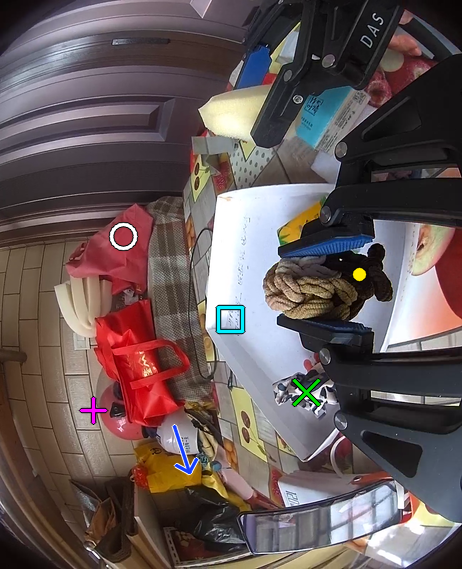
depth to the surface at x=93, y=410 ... 73.7cm
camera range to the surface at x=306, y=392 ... 15.4cm
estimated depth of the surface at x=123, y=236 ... 66.2cm
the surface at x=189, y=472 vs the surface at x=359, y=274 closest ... the surface at x=359, y=274
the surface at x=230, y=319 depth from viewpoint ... 40.1cm
